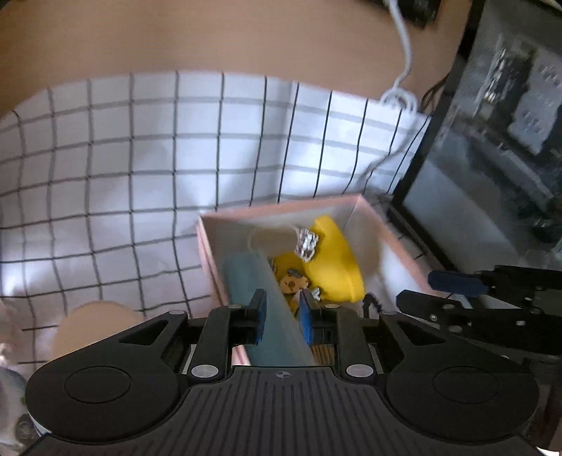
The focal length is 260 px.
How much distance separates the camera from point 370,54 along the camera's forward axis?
0.27 metres

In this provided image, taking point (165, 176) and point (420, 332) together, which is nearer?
point (420, 332)

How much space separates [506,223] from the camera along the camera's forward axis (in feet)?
0.74

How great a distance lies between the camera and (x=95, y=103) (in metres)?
0.19

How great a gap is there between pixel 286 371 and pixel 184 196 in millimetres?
245

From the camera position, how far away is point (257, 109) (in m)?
0.27

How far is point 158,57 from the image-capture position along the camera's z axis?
188 millimetres

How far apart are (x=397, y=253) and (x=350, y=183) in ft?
0.46

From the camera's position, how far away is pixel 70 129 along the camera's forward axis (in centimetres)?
18.7

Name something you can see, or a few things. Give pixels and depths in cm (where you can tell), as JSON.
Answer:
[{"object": "blue face mask", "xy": [246, 281]}, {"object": "tan round lid", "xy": [94, 326]}, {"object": "white checked cloth", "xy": [141, 158], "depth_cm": 23.7}, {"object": "dark glass-fronted case", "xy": [492, 175]}, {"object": "yellow roll", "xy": [334, 261], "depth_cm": 23.6}, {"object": "silver clip", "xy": [306, 243]}]

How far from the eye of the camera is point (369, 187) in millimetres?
389

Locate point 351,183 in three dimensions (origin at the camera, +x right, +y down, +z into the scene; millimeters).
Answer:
(103, -75, 374)

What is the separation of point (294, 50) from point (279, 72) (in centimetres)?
3.2

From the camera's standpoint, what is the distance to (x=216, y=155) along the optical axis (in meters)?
0.28

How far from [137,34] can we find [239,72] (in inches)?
4.68

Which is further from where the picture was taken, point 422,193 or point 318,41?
point 422,193

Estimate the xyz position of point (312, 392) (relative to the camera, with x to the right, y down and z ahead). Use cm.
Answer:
(0.7, 3.7, 5.3)
